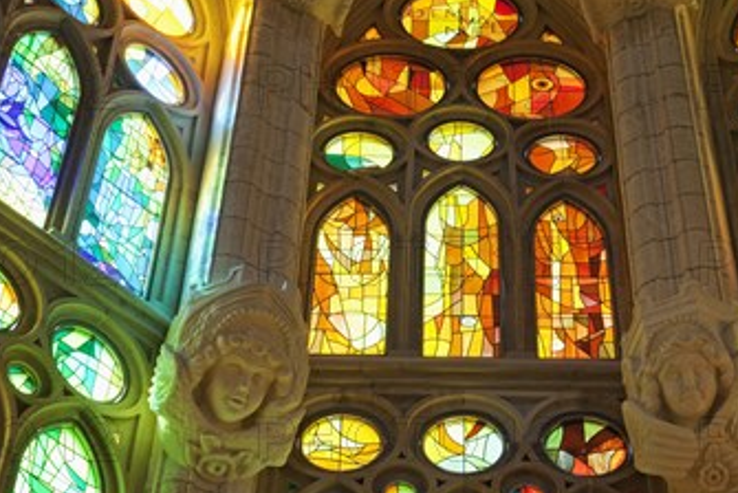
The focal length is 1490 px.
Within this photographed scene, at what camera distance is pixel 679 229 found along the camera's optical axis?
10222 millimetres

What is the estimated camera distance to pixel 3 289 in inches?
395

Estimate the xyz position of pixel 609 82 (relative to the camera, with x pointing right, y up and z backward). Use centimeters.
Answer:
(209, 143, -1295)

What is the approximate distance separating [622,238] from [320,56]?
3.00 m

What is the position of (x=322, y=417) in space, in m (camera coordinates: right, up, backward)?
(-0.35, -1.29, -11.27)

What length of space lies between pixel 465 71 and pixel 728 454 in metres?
5.92

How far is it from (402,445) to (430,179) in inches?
113

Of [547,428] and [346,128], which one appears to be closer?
[547,428]

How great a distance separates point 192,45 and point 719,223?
17.1ft

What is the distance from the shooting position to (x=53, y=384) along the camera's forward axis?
9.87 meters

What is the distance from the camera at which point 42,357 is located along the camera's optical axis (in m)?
9.88

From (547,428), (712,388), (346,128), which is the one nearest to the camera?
(712,388)

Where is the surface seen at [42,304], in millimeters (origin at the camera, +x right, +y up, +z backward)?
(-2178, -395, -10140)

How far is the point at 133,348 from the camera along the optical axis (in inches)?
419

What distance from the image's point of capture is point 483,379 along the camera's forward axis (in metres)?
11.3

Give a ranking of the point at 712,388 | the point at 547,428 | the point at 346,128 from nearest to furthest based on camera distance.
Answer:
the point at 712,388 < the point at 547,428 < the point at 346,128

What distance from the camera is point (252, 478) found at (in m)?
9.54

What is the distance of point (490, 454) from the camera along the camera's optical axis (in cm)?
1097

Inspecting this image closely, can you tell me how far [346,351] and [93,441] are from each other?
2436mm

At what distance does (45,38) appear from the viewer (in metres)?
11.6

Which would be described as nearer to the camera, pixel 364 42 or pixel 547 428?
pixel 547 428

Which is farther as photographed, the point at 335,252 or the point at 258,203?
the point at 335,252

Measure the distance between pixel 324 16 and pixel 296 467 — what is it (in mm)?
3781
